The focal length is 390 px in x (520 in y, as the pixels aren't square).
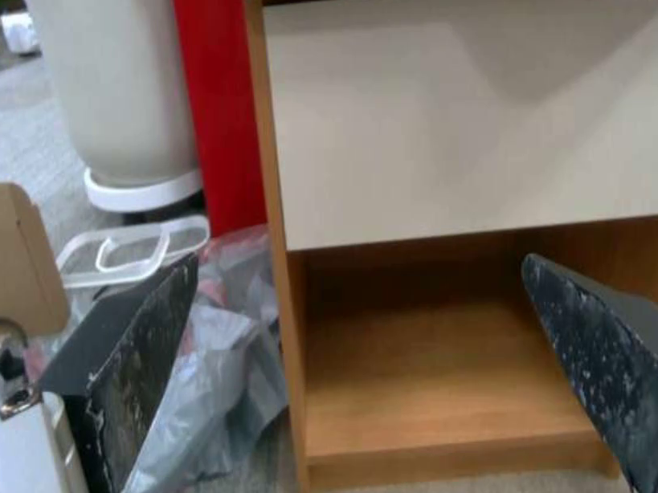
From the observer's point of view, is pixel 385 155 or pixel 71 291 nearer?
pixel 385 155

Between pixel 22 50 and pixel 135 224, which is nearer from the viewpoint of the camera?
pixel 135 224

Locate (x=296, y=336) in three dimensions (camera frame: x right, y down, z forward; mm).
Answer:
(-33, 67, 394)

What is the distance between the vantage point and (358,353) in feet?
1.836

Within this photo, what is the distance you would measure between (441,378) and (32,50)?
4011 mm

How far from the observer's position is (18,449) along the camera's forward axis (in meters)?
0.062

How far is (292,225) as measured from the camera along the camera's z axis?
0.335 meters

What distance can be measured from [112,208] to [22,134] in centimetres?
111.3

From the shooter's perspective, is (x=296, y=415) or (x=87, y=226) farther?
(x=87, y=226)

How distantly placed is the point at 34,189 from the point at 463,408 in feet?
4.520

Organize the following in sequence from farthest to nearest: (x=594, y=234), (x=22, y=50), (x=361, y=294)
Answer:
(x=22, y=50) > (x=361, y=294) > (x=594, y=234)

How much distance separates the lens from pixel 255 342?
53.7 cm

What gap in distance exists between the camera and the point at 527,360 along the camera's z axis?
53.5cm

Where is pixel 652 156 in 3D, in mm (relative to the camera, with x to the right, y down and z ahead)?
(266, -56, 325)

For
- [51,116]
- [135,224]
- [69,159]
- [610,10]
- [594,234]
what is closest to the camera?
[610,10]

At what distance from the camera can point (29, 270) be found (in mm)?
692

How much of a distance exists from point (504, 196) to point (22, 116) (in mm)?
2291

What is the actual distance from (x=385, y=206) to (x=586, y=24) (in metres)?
0.172

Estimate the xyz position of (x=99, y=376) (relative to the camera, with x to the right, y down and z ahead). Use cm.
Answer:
(-4.5, 1.9, 7.5)

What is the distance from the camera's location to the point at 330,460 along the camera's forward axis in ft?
1.484

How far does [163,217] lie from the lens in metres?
1.007

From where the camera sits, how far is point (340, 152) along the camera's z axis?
312 mm

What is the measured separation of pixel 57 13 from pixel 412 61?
830 mm
